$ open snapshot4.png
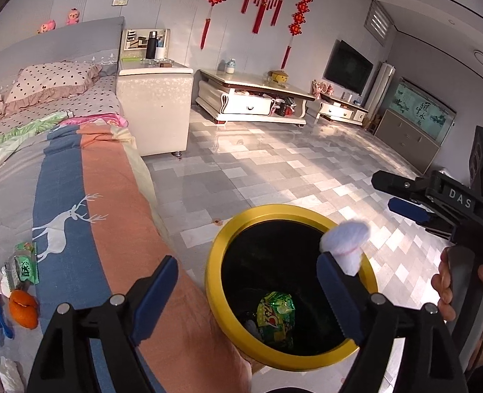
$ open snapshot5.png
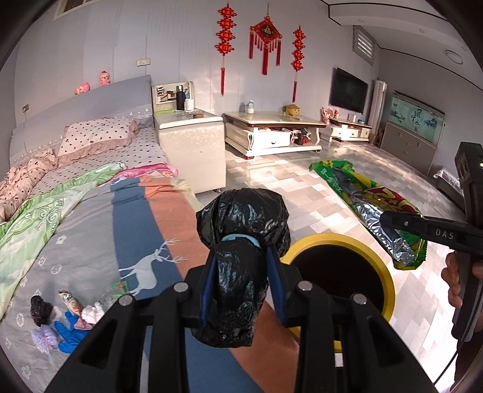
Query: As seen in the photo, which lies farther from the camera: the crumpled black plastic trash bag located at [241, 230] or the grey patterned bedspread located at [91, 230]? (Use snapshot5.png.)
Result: the grey patterned bedspread
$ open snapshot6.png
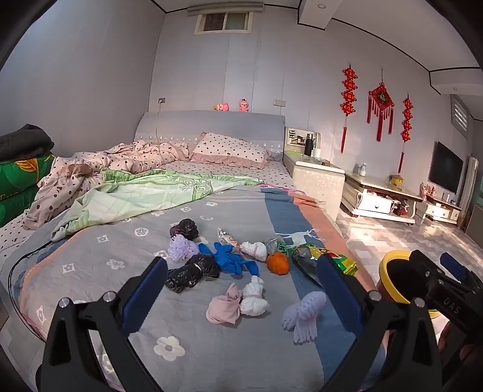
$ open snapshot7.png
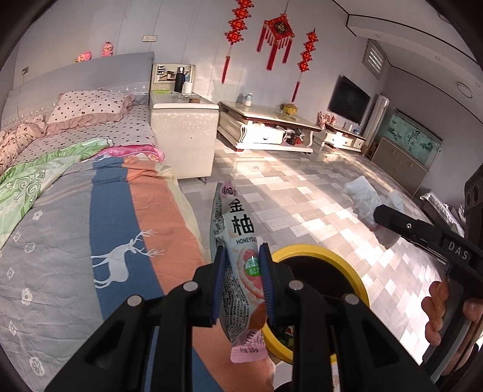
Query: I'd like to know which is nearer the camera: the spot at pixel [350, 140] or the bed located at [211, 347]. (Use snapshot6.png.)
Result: the bed located at [211, 347]
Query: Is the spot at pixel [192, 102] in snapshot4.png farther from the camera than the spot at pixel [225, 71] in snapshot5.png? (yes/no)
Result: yes
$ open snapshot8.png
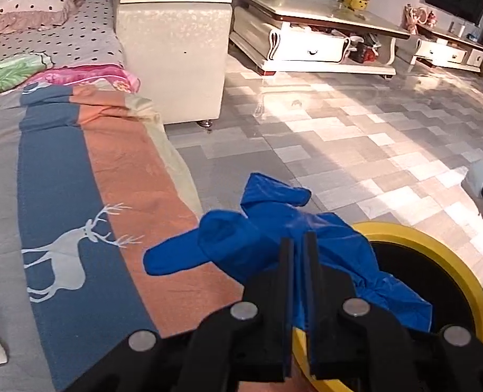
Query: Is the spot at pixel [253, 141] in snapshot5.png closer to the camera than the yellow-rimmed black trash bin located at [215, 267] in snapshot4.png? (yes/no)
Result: no
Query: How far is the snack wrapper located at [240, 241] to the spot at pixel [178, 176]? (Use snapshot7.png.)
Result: approx. 1.30 m
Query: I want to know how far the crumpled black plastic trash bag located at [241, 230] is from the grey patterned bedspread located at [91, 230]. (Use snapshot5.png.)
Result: approx. 0.55 m
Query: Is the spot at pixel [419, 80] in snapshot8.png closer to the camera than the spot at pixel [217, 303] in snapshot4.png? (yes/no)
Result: no
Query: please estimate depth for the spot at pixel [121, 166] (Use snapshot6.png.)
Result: approx. 1.10 m
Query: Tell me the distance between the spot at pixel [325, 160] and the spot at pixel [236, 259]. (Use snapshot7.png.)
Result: approx. 3.02 m
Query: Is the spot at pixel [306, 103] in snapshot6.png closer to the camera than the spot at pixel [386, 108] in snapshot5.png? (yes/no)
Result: yes
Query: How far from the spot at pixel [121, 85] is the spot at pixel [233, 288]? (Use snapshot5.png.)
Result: approx. 2.18 m
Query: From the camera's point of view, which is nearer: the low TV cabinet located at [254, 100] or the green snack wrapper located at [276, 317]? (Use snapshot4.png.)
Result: the green snack wrapper
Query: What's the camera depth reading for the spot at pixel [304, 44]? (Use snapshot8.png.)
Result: approx. 1.92 m
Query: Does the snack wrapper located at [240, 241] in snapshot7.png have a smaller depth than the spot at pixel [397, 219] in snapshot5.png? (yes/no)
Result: yes
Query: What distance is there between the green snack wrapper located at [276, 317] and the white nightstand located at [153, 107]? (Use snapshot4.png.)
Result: approx. 1.18 m
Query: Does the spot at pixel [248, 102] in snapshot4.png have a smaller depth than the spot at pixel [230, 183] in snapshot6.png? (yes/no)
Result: no
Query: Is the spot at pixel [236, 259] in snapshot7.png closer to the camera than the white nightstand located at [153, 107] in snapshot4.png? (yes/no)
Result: yes
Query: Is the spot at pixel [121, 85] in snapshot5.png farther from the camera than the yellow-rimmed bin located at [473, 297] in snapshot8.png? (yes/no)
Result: yes
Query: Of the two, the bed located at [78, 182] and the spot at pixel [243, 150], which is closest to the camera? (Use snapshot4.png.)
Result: the bed located at [78, 182]
